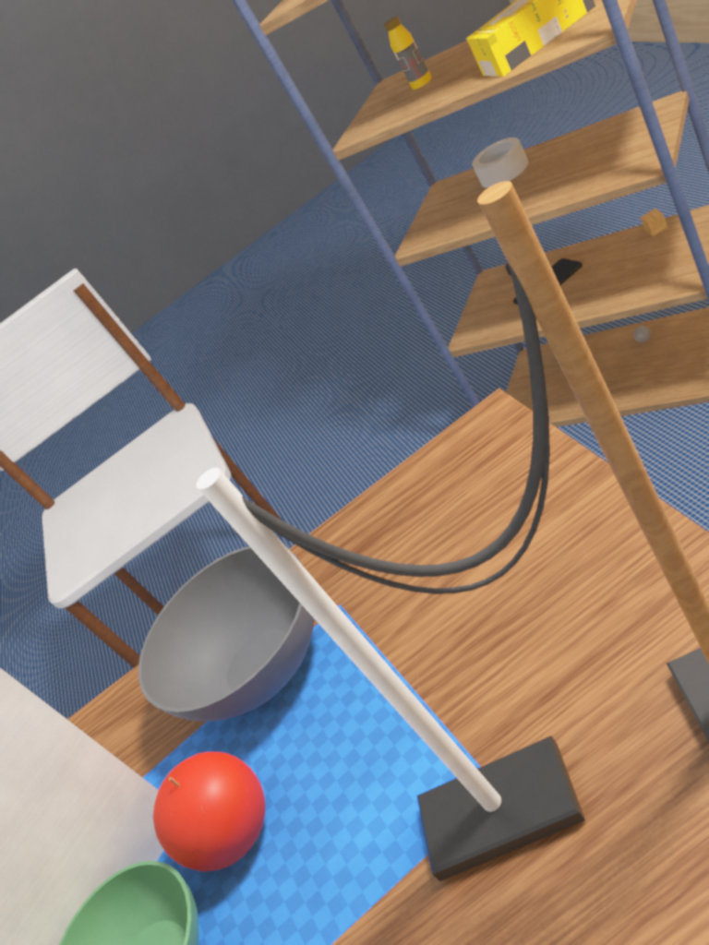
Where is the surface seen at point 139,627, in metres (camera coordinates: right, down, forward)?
(-0.576, 0.415, 2.347)

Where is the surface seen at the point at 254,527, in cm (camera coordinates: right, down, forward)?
(-4.7, 2.6, 41.3)

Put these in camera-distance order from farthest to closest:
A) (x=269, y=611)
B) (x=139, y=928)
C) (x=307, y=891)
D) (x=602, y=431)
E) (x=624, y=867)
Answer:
(x=269, y=611), (x=139, y=928), (x=307, y=891), (x=624, y=867), (x=602, y=431)

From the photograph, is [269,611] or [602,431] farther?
[269,611]

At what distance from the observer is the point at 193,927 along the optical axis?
0.598 meters

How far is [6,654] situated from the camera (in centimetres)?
260.9

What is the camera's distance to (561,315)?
0.366 m

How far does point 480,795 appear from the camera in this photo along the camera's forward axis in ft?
1.824

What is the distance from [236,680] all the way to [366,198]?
3.252 meters

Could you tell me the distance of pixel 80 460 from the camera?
3.352 m

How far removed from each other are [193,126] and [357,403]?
6.361ft

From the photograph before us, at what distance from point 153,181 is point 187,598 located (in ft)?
11.172

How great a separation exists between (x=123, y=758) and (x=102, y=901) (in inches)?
6.57

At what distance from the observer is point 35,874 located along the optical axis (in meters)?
0.632

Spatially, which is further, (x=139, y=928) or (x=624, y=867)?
(x=139, y=928)

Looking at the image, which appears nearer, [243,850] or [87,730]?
[243,850]

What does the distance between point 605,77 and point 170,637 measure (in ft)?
10.519

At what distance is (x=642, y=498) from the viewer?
0.428 meters

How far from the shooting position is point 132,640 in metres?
2.319

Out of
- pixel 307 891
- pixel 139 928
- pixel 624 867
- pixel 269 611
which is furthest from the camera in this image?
pixel 269 611

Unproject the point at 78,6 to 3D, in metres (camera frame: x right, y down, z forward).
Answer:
(-1.102, -1.856, 3.484)

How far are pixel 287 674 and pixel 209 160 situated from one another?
358.5 centimetres

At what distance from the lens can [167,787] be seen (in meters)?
0.646
